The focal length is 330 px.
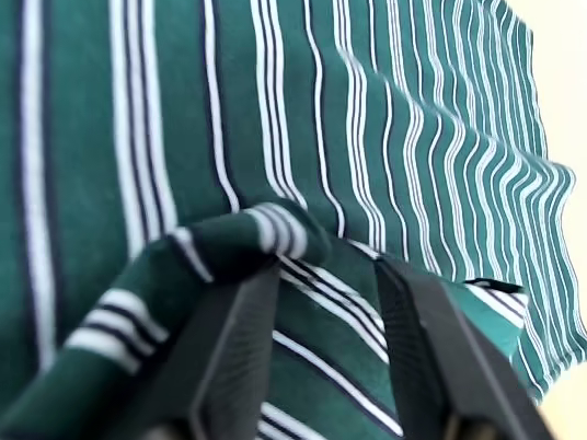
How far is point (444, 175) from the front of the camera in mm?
181

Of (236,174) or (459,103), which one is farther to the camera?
(459,103)

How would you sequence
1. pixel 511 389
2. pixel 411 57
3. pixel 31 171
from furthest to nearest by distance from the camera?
pixel 411 57
pixel 31 171
pixel 511 389

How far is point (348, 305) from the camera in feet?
0.348

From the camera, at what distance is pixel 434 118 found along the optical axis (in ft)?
0.595

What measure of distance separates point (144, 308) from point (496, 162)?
0.232m

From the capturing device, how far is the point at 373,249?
13.0 centimetres

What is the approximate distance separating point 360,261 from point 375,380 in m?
0.040

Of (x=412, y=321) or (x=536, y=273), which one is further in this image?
(x=536, y=273)

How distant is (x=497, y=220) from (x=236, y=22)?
193mm

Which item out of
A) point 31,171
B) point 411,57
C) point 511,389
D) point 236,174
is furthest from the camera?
point 411,57

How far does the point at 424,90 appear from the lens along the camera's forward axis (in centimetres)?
19.7

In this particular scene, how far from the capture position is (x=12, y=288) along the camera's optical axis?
0.071 meters

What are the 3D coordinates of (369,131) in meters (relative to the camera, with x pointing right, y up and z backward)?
(0.033, 0.038, -0.147)

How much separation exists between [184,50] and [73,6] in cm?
2.8

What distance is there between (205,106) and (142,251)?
0.160ft

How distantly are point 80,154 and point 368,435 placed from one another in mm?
116

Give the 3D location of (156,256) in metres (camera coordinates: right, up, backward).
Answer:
(-0.033, -0.009, -0.079)

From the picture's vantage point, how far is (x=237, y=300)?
70 millimetres

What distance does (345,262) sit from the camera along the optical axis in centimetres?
10.9

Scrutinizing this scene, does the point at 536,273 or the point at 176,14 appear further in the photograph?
the point at 536,273

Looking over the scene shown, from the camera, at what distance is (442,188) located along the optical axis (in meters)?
0.179

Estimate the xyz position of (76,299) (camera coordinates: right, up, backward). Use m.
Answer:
(-0.051, -0.019, -0.077)
